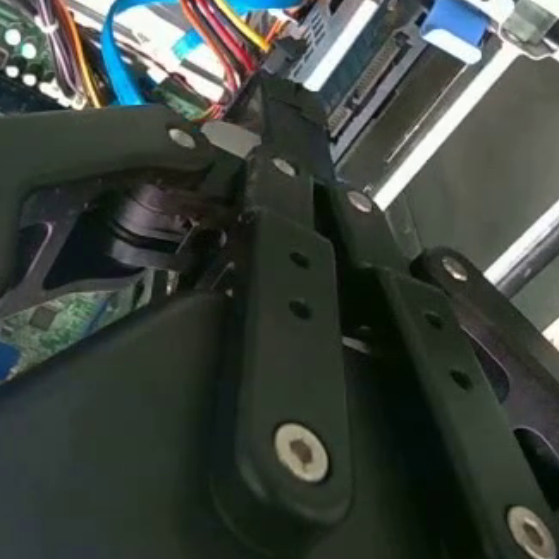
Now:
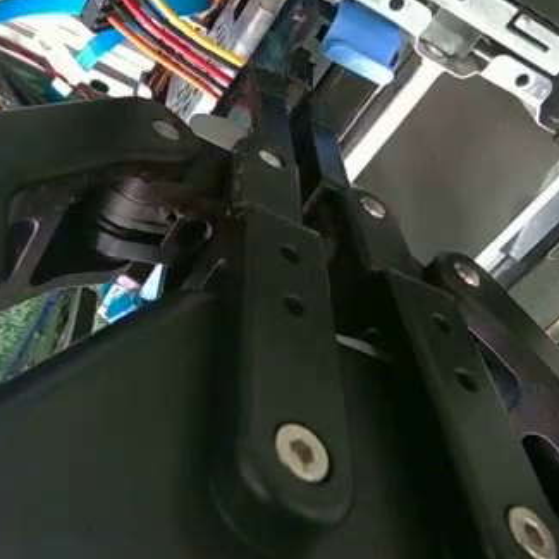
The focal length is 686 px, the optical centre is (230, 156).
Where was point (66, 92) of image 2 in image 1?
[159, 80]
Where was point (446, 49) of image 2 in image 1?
[521, 35]
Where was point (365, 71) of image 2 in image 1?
[457, 51]
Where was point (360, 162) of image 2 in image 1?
[444, 132]
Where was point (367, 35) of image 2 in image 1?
[459, 21]
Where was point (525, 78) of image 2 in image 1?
out of view
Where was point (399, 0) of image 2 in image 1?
out of view
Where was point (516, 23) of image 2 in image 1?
out of view
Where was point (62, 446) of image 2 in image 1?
on the gripper
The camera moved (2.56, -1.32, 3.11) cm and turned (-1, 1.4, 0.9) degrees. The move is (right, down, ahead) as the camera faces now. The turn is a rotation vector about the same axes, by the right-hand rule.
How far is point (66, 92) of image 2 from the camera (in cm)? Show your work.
Same point in image 1: (159, 80)
Lens distortion: small
With the camera's turn undone = (159, 80) rotated by (1, -1.4, -0.9) degrees = (141, 69)
Disparity in x = 141 − 66 = 75 px
Pixels from centre = 141 − 230 = -89 px
Depth = (focal length × move right − pixels from centre × move ahead) / disparity = (686 × 2.56 − (-89) × 3.11) / 75 = (1756.16 − (-276.79)) / 75 = 2032.95 / 75 = 27.1 cm
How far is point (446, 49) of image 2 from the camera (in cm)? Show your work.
Same point in image 1: (521, 35)
Lens distortion: small
With the camera's turn undone = (521, 35) rotated by (1, -1.4, -0.9) degrees = (500, 19)
Disparity in x = 500 − 446 = 54 px
Pixels from centre = 500 − 230 = 270 px
Depth = (focal length × move right − pixels from centre × move ahead) / disparity = (686 × 2.56 − 270 × 3.11) / 54 = (1756.16 − 839.7) / 54 = 916.46 / 54 = 17.0 cm
